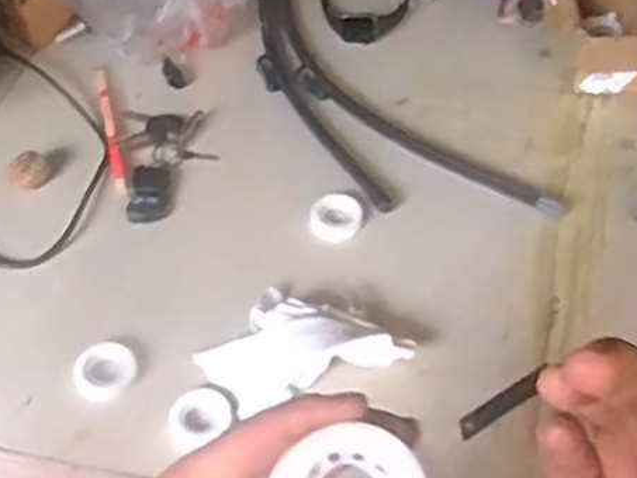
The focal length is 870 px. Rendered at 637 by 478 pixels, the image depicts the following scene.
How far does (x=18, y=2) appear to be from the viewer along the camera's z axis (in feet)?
2.979

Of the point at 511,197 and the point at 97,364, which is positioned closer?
the point at 97,364

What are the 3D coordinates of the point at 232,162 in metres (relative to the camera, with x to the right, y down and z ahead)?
(-0.084, -0.076, 0.854)

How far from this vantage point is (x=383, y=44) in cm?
95.7

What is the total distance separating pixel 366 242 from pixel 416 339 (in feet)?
0.367

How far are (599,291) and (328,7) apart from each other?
17.95 inches

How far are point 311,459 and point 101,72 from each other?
75.8cm

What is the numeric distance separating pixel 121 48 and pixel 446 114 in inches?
13.56

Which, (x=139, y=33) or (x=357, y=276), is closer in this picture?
(x=357, y=276)

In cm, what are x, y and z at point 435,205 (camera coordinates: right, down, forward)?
(11.0, -3.1, 81.1)

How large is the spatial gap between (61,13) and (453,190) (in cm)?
45.9

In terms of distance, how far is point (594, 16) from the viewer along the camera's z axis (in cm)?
94.0

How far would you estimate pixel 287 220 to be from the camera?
804 mm

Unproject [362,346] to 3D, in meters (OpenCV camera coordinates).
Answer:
(0.035, 0.085, 0.689)

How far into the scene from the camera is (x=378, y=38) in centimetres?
96.0

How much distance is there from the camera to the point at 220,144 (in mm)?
872

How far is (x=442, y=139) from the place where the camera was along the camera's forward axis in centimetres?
88.9

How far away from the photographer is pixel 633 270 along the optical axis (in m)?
0.759

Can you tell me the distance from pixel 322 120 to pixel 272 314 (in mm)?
245

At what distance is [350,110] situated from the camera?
0.896 m

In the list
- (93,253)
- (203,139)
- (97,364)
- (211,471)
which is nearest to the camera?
(211,471)

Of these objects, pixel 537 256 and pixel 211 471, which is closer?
pixel 211 471

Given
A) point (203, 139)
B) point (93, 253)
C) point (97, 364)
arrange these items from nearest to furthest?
point (97, 364)
point (93, 253)
point (203, 139)
